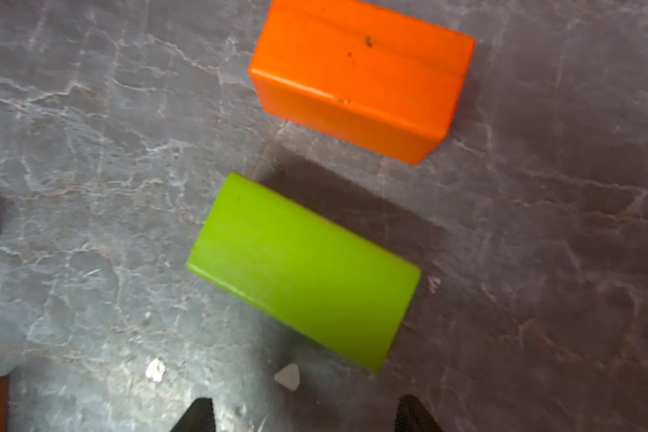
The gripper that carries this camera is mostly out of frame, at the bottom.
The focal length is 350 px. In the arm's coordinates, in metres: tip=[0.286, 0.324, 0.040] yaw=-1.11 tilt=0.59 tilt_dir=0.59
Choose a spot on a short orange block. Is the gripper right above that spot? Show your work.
Short orange block: at (356, 70)
Going straight down, the gripper lands at: (310, 389)
Offset right in the picture ≈ 0.015 m
Offset up in the picture ≈ 0.092 m
Picture right, in the arm's axes = (cos(yaw), sin(yaw)) = (cos(-1.11), sin(-1.11)) = (0.445, -0.896)
Picture up, in the arm's axes = (-sin(yaw), cos(yaw)) = (0.896, 0.445)
Move = offset right × picture right + offset up × picture up = 0.015 × (0.445, -0.896) + 0.092 × (0.896, 0.445) = (0.089, 0.027) m
New position = tip + move = (0.286, 0.324) + (0.089, 0.027) = (0.375, 0.351) m
Distance to move = √(0.089² + 0.027²) = 0.093 m
Lined up (within 0.02 m)? 0.093 ≥ 0.02, so no
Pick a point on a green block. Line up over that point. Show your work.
Green block: at (284, 258)
Going straight down, the gripper lands at: (310, 389)
Offset right in the picture ≈ -0.005 m
Offset up in the picture ≈ 0.042 m
Picture right, in the arm's axes = (cos(yaw), sin(yaw)) = (cos(-1.11), sin(-1.11)) = (0.445, -0.896)
Picture up, in the arm's axes = (-sin(yaw), cos(yaw)) = (0.896, 0.445)
Move = offset right × picture right + offset up × picture up = -0.005 × (0.445, -0.896) + 0.042 × (0.896, 0.445) = (0.035, 0.023) m
New position = tip + move = (0.286, 0.324) + (0.035, 0.023) = (0.321, 0.347) m
Distance to move = √(0.035² + 0.023²) = 0.042 m
Lined up before moving (within 0.02 m)? 0.042 ≥ 0.02, so no
